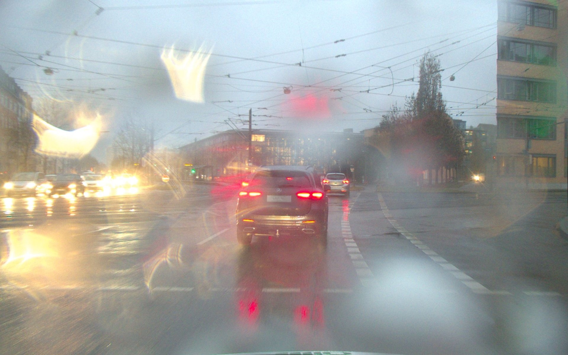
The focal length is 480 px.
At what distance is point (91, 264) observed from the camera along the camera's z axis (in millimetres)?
7761

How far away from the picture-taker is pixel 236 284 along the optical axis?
8568 millimetres

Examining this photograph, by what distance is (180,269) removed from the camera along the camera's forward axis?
7364 millimetres

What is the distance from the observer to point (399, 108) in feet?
145

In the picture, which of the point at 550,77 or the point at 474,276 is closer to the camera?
the point at 474,276

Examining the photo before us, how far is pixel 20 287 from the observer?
6063 millimetres

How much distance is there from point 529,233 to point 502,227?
162cm

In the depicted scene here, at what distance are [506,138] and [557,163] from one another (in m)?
6.97

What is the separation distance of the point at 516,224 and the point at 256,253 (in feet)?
29.9

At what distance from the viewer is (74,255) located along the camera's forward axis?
27.2ft

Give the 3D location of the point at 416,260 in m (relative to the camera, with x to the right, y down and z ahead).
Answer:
(2.27, 1.44, 8.45)

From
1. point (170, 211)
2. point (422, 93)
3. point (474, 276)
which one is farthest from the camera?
point (422, 93)

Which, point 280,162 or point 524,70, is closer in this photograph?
point 280,162

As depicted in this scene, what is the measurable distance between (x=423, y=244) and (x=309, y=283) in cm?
288

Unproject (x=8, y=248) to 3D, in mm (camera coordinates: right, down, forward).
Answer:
(-5262, 1317, 8975)

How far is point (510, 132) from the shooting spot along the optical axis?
45.6 metres

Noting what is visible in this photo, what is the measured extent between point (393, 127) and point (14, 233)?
38.5 meters

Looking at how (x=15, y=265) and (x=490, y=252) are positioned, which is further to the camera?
(x=490, y=252)

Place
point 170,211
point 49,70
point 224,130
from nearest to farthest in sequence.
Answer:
1. point 49,70
2. point 170,211
3. point 224,130

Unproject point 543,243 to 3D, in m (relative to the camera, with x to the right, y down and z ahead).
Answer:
(5.74, 1.47, 10.75)

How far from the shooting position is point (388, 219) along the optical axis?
15.4 metres

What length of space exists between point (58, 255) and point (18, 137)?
4284 centimetres

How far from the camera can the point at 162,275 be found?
687 cm
